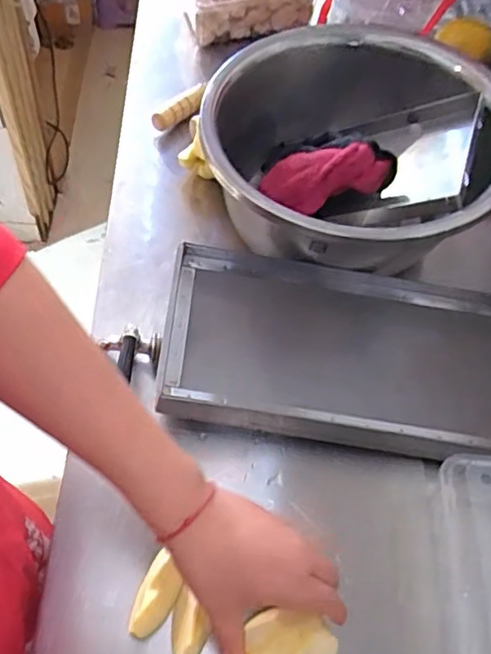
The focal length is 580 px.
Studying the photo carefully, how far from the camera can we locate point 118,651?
40.3 centimetres

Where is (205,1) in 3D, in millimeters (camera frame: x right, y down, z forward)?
(-61, -396, 785)

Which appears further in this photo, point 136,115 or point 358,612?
point 136,115

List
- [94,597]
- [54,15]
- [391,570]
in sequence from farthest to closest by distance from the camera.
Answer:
[54,15], [391,570], [94,597]

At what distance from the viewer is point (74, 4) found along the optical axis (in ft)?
5.976

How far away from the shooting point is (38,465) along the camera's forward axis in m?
1.234

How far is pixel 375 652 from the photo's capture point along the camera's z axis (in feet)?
1.409

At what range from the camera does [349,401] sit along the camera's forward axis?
0.546 meters

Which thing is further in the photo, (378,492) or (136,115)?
(136,115)

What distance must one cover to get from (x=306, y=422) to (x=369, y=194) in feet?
0.771

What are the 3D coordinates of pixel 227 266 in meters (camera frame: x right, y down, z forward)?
(-0.022, -0.050, 0.549)

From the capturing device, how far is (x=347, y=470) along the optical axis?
0.504 meters

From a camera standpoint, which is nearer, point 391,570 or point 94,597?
point 94,597

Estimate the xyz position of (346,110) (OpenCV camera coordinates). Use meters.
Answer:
(0.094, -0.218, 0.677)

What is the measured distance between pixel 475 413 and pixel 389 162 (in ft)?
0.778

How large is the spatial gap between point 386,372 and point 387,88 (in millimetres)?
298

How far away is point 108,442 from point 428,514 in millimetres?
287

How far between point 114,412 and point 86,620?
0.624 ft

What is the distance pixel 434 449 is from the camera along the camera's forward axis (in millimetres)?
488

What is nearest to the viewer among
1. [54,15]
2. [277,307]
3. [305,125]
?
[277,307]

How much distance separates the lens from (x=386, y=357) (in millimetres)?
566

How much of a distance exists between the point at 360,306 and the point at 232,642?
31.5 centimetres

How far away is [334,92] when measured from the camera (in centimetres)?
67.8
